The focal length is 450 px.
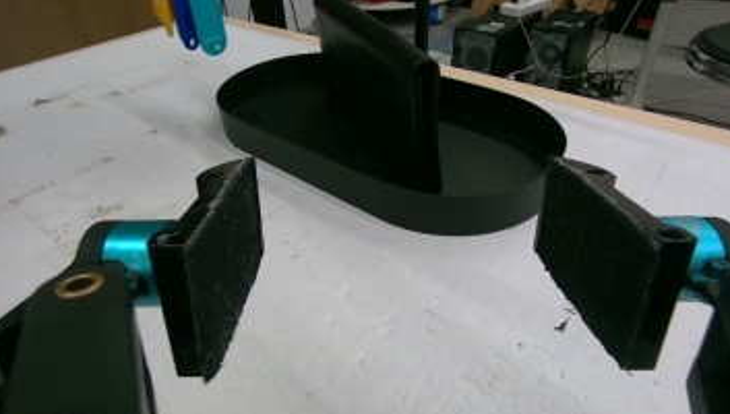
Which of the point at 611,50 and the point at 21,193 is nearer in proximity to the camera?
the point at 21,193

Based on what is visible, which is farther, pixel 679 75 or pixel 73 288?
pixel 679 75

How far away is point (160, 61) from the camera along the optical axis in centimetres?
55.4

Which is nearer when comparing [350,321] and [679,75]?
[350,321]

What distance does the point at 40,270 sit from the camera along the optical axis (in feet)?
0.859

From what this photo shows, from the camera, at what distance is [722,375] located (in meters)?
0.068

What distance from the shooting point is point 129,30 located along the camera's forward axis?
1.806 metres

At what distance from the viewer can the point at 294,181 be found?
0.324 meters

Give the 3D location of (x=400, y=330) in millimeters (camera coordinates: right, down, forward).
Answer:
(17, 60, 217)

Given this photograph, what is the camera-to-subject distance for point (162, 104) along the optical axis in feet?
1.460

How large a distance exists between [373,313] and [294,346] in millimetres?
42

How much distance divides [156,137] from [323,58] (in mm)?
163

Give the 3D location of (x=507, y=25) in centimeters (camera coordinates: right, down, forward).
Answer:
(49.9, -63.3, 157.4)

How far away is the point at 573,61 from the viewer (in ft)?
5.433

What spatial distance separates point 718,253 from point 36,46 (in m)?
2.115

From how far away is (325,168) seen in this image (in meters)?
0.296

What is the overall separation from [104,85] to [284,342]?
1.389 ft
